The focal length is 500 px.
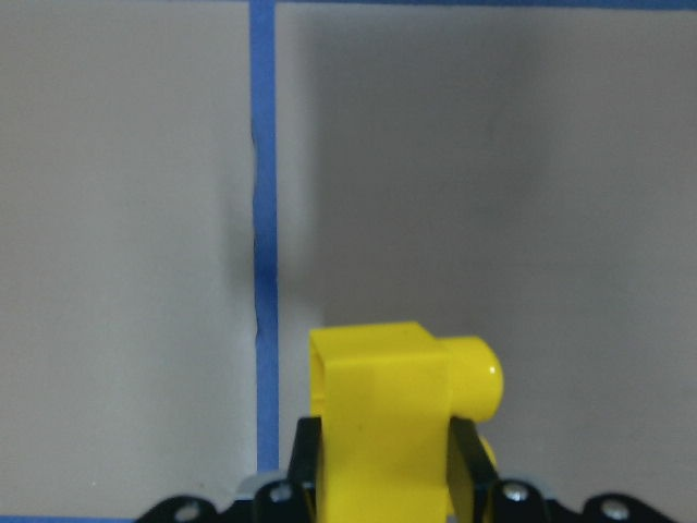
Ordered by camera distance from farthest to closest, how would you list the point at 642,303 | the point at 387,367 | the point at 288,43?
the point at 642,303, the point at 288,43, the point at 387,367

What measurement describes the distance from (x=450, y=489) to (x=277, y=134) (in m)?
0.151

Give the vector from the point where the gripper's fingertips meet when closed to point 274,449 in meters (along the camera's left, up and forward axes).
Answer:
(0.048, -0.030, 0.077)

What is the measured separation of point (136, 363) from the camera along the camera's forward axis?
23.0cm

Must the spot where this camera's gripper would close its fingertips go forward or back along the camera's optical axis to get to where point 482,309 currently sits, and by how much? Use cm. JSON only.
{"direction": "forward", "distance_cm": 6.8}

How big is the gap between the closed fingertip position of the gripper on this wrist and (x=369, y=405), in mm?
20

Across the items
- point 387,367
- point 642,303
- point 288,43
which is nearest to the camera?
point 387,367

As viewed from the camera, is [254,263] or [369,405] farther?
[254,263]

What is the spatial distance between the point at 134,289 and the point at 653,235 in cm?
23.1

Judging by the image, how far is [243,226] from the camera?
22.1cm

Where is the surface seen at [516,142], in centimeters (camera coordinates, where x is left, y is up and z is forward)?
(-7.1, 5.2, 21.6)

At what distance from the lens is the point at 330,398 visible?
14.8 centimetres

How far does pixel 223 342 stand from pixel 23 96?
0.133 m

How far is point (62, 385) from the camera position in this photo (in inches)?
9.10

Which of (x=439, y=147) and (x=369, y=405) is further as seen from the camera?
(x=439, y=147)

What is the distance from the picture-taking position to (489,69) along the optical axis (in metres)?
0.211

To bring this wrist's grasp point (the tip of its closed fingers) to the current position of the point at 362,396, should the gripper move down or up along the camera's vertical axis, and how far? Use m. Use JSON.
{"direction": "up", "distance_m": 0.018}

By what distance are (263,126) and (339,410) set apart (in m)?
0.125

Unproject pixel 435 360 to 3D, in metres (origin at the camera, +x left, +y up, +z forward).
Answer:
(-0.025, -0.029, 0.151)

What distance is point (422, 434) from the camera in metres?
0.153

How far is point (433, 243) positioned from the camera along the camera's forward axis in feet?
0.730

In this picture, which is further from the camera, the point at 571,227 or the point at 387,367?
the point at 571,227

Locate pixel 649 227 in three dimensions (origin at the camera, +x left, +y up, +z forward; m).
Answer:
(-0.132, 0.016, 0.222)

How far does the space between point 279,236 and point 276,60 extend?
0.241 feet

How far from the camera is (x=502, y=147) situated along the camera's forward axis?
0.709 feet

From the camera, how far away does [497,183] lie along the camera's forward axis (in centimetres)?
21.9

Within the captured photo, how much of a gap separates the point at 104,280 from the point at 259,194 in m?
0.080
